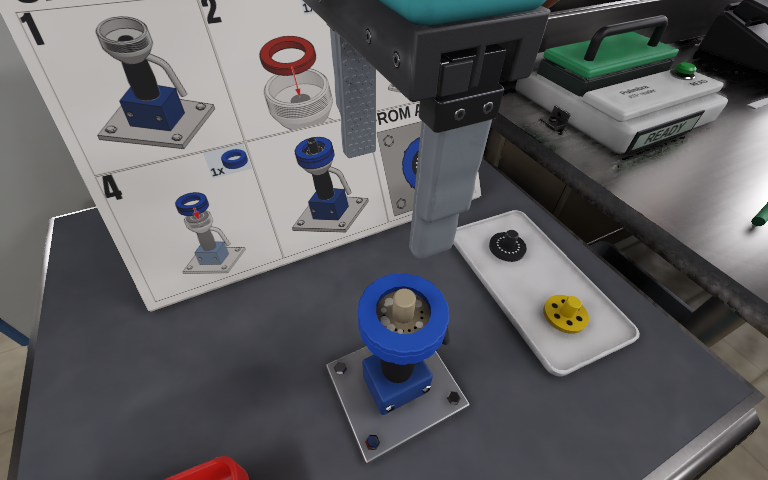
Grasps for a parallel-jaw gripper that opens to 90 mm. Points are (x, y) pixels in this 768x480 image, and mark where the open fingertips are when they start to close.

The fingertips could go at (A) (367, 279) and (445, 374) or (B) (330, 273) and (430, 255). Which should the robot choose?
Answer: A

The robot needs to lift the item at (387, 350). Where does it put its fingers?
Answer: [[342, 315], [461, 330]]

